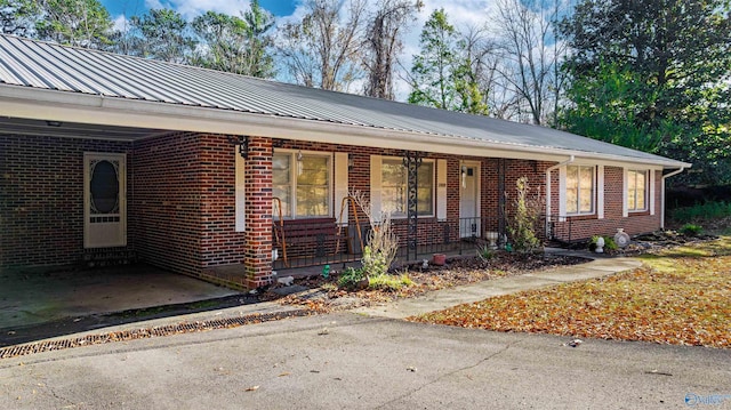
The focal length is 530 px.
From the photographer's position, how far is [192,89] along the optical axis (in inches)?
314

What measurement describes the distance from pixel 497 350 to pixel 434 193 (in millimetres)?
8155

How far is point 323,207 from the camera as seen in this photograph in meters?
11.1

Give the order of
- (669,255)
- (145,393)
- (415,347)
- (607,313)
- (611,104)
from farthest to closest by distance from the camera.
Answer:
(611,104) → (669,255) → (607,313) → (415,347) → (145,393)

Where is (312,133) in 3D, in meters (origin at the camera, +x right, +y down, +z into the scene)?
(-0.77, -1.04, 7.66)

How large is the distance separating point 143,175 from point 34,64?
381 centimetres

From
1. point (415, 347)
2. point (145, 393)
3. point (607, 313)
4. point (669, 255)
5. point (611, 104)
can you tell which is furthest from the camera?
point (611, 104)

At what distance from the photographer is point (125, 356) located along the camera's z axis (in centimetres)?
486

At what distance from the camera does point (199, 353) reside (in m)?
5.00

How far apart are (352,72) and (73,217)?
1841 centimetres

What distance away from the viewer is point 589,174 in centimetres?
1515

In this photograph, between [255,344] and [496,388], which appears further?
[255,344]

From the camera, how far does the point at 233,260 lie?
31.2 feet

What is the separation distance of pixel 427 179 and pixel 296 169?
152 inches

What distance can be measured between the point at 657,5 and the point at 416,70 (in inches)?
474

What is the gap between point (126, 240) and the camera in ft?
36.3

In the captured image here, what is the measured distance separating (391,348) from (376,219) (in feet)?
19.7

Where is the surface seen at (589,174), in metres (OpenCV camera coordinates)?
(6.41, -0.88, 15.15)

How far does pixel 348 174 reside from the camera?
1138cm

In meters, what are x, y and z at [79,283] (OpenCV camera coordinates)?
(-4.61, 1.27, 8.54)

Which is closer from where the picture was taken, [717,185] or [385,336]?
[385,336]

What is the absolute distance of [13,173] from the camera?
9797 millimetres
